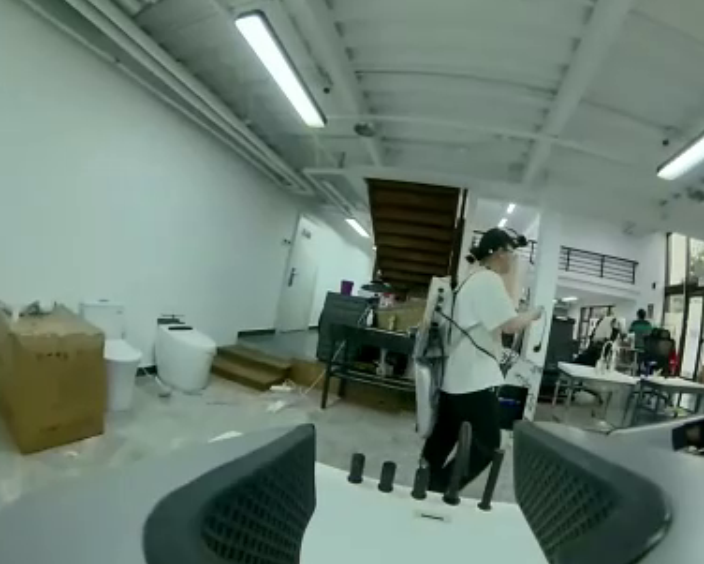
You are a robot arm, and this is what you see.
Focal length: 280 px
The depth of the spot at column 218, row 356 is 134 inches.
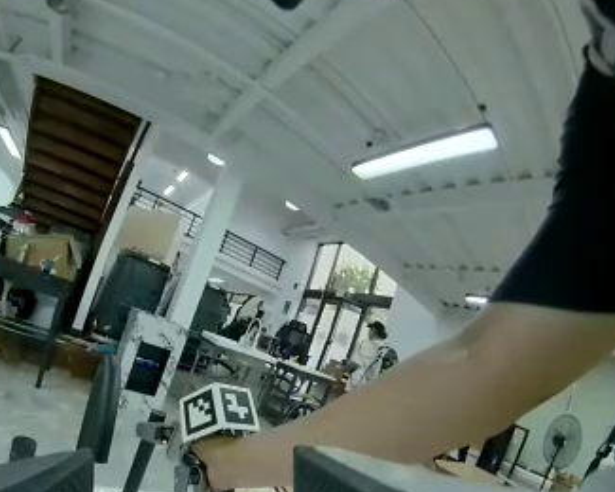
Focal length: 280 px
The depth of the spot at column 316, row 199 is 155 inches.
